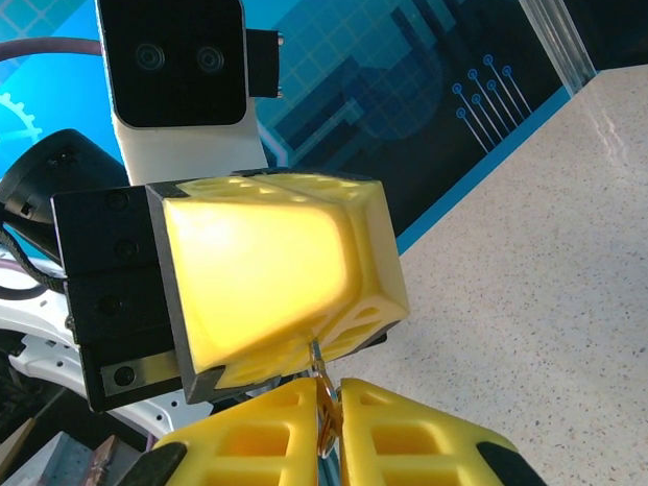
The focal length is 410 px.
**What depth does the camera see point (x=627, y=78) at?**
62.9 centimeters

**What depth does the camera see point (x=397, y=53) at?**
68.9 centimeters

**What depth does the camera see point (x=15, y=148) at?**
58.5 centimeters

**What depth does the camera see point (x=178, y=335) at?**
8.8 centimeters

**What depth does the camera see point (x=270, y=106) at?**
67.1 centimeters

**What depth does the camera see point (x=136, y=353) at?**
12.7 centimeters

